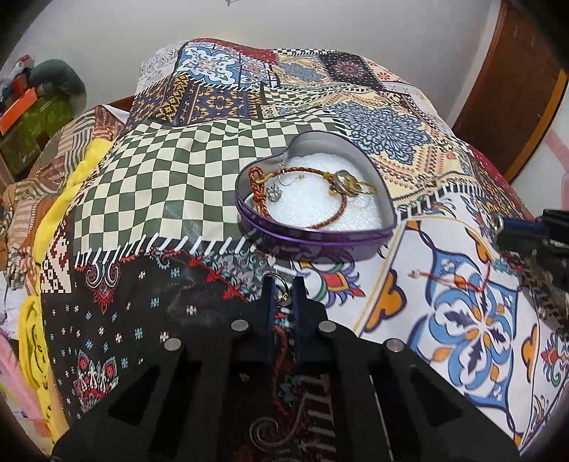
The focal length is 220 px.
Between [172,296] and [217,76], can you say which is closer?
[172,296]

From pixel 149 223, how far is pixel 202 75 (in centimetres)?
32.4

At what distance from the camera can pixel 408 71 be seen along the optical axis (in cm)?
111.4

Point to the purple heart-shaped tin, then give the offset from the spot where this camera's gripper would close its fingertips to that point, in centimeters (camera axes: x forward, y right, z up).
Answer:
[313,238], offset (-1.2, 1.6, 3.0)

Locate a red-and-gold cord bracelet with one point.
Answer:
(338, 213)

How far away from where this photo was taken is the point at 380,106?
0.26m

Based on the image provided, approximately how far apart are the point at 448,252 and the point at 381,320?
0.206 feet

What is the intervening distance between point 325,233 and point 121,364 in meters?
0.14

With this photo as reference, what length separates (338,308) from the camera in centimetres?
11.8

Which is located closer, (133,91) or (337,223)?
(337,223)

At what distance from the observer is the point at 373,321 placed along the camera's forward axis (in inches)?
4.32

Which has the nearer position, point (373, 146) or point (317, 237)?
point (317, 237)

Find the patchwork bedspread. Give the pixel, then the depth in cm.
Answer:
[149,185], 14.4 cm

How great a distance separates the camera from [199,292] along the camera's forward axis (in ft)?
0.37

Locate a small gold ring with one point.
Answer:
(281,281)

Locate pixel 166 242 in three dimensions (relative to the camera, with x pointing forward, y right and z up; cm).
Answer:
(12.6, -7.7, -0.8)

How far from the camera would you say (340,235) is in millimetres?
115

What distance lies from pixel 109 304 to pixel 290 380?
0.13 metres

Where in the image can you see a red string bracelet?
(459, 283)

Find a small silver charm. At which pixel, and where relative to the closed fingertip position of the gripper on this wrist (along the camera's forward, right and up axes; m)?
[274,192], offset (0.010, -0.007, 0.059)

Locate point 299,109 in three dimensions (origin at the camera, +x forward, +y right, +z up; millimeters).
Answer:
(277, 20, 169)

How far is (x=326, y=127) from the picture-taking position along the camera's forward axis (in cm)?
20.3

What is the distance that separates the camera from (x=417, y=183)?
0.568ft
